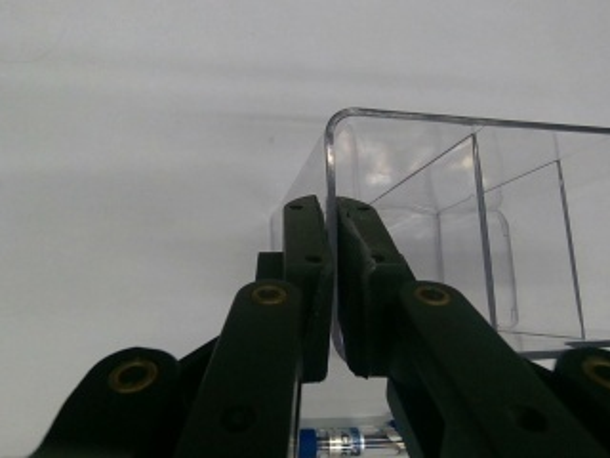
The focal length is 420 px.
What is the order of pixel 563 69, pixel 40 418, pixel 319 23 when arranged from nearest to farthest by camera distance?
pixel 40 418
pixel 319 23
pixel 563 69

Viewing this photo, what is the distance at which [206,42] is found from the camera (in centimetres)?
20.6

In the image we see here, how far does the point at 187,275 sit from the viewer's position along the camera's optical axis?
7.24 inches

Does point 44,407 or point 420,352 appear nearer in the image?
point 420,352

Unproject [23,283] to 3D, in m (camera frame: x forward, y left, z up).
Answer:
(0.170, 0.118, -0.023)

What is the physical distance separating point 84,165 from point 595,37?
302 mm

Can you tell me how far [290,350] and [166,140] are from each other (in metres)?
0.157

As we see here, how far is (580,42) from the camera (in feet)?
0.834

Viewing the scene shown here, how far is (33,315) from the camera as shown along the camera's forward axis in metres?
0.169

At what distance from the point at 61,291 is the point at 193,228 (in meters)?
0.061

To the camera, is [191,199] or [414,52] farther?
[414,52]

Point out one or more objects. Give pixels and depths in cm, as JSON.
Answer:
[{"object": "blue pen", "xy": [342, 439], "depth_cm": 17.3}]

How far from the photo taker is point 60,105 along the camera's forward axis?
186 mm

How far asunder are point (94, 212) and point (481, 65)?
21.9cm

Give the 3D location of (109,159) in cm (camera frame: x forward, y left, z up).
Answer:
(18.6, 8.9, 3.2)

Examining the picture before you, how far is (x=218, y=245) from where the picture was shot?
189mm

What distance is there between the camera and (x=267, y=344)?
0.205 ft

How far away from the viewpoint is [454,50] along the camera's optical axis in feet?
0.769
